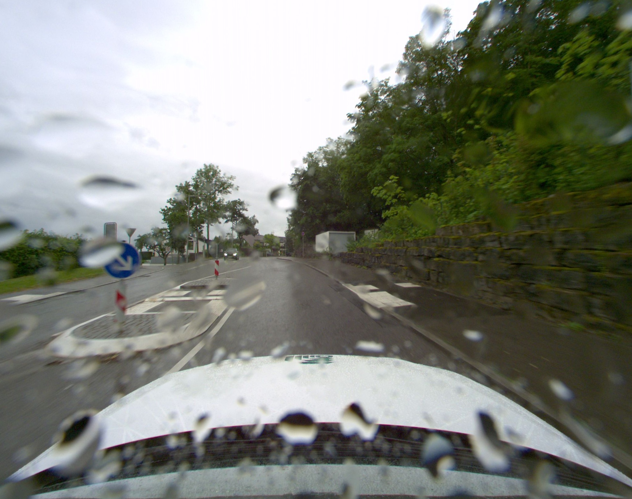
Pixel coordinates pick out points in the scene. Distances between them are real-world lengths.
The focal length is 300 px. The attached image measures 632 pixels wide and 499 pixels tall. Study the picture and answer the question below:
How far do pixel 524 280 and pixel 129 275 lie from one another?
24.6 ft

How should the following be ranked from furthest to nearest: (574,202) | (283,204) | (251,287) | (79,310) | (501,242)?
(283,204), (251,287), (501,242), (574,202), (79,310)

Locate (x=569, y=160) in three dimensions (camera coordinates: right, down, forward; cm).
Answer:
(525, -183, 633)

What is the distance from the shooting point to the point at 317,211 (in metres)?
36.0

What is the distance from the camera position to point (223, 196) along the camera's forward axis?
4473cm

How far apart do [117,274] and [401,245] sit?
1051 cm

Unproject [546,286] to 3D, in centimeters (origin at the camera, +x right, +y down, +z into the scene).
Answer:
(424, 67, 564)

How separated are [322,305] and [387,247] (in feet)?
25.8

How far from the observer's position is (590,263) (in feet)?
16.5

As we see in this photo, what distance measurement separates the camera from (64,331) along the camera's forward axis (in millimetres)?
4370

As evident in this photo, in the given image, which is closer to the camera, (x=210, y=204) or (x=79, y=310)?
(x=79, y=310)

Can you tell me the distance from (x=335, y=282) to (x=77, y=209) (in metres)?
8.05

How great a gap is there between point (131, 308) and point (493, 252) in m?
7.65

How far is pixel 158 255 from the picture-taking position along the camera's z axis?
489cm

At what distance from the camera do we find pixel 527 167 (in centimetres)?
727

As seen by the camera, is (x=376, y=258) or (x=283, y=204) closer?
(x=376, y=258)

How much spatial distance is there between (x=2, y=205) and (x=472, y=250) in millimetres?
9573

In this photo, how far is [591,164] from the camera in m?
5.86

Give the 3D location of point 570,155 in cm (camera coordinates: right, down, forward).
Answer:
(544, -199, 652)

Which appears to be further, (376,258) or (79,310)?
(376,258)

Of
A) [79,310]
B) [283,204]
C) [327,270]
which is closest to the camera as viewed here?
[79,310]

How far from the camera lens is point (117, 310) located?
183 inches

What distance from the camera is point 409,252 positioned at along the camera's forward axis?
462 inches
